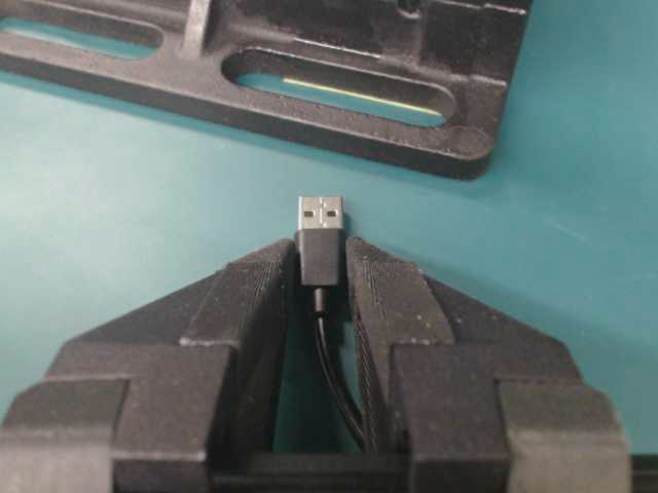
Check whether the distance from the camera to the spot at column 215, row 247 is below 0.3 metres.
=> yes
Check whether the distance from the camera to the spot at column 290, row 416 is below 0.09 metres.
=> no
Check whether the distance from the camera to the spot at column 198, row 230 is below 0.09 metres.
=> no
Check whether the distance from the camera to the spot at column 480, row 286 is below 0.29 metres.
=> yes
